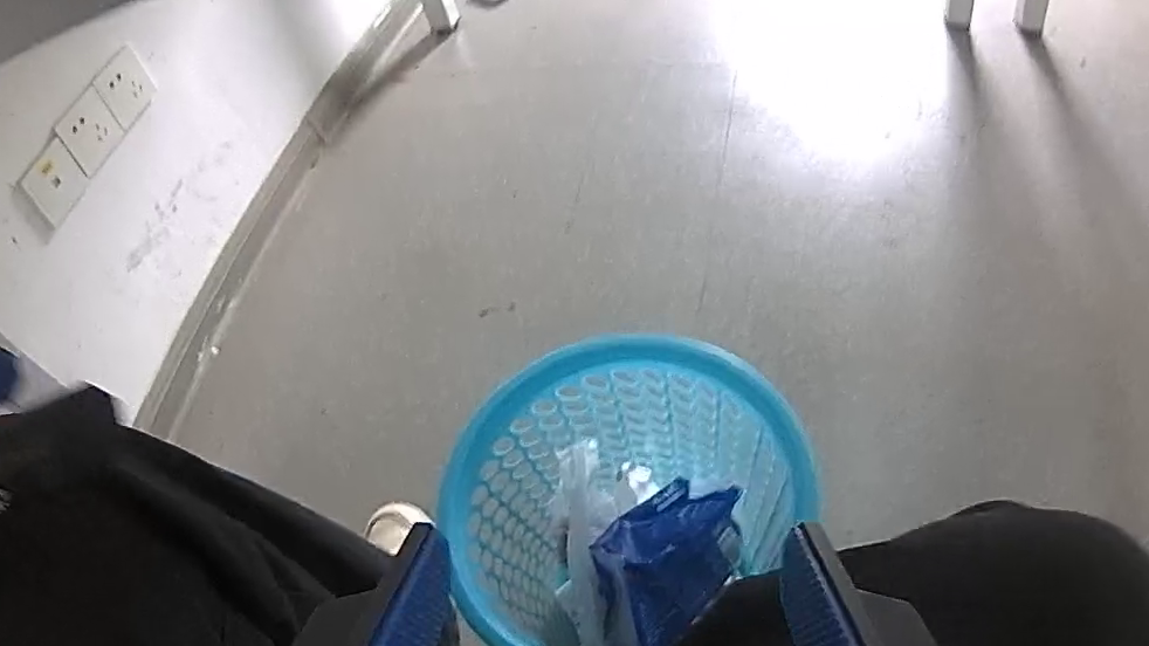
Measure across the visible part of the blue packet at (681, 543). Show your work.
True size ≈ 14.5 cm
Endpoints: (607, 618), (738, 488)
Size in pixels = √((738 − 607)² + (618 − 488)²) = 185 px
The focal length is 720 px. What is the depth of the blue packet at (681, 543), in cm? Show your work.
Distance = focal length × true size ÷ size in pixels = 720 × 14.5 ÷ 185 = 56.4 cm
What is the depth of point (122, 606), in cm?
23.2
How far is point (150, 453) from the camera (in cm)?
32.3
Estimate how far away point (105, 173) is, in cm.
73.7
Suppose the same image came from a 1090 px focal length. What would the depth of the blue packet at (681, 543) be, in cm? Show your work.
Distance = focal length × true size ÷ size in pixels = 1090 × 14.5 ÷ 185 = 85.4 cm
